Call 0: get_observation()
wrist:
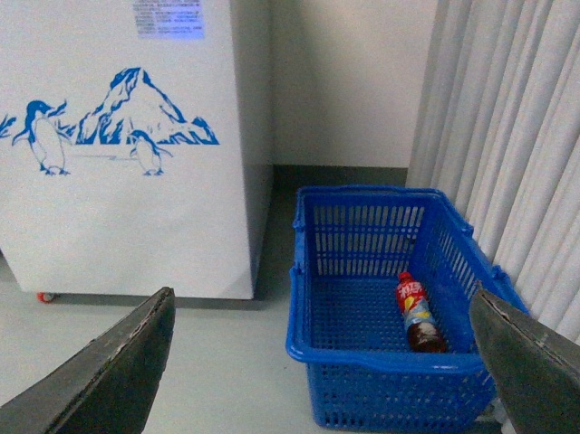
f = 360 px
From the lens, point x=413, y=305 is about 29.5 inches away.
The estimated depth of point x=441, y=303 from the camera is 29.0 inches.
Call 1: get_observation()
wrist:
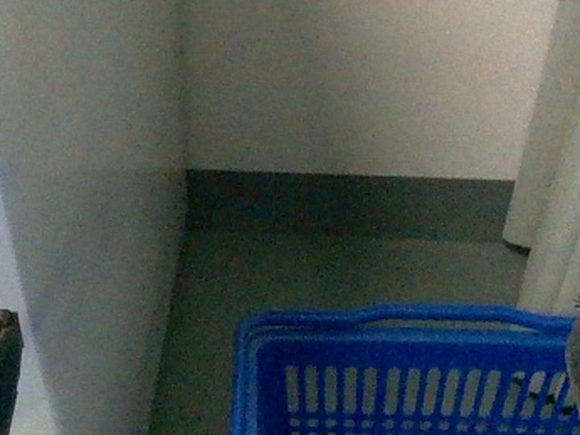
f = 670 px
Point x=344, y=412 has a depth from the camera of 21.7 inches.
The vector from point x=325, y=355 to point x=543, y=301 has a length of 15.2 inches.
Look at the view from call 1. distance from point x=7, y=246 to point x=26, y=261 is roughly 0.8 inches
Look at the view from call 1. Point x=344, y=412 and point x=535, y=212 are 18.9 inches apart.
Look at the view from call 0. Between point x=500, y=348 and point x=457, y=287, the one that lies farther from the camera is point x=457, y=287.
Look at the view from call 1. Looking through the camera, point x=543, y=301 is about 31.1 inches away.
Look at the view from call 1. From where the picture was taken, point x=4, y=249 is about 11.6 inches away.
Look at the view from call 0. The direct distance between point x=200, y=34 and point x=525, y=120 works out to 18.8 inches.
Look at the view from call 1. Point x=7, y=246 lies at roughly 11.5 inches from the camera.
